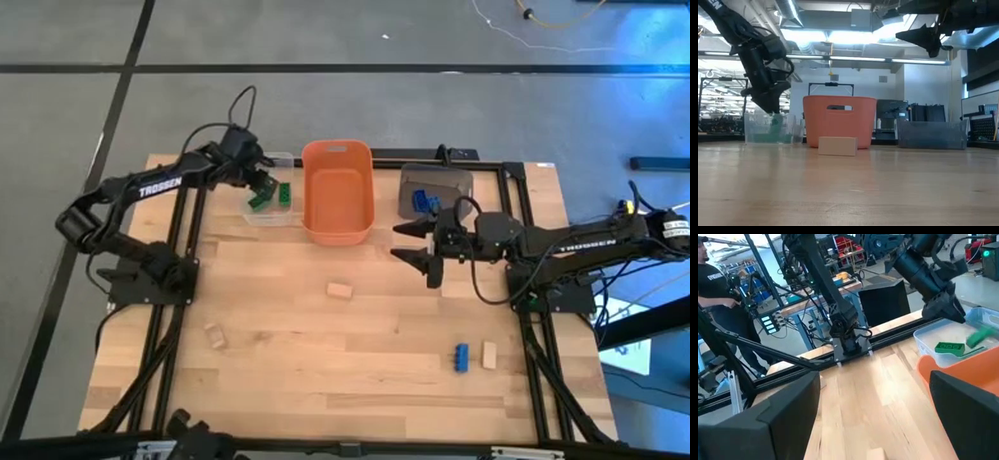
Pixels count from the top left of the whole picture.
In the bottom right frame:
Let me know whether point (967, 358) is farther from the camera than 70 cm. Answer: Nope.
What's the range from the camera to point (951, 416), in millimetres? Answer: Approx. 87 mm.
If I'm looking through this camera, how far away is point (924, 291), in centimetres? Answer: Approx. 44.2 cm.
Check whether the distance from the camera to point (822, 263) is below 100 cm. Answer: Yep.
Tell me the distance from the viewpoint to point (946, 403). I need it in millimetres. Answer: Approx. 91 mm.
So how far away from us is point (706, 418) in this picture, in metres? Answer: Approx. 0.656 m.
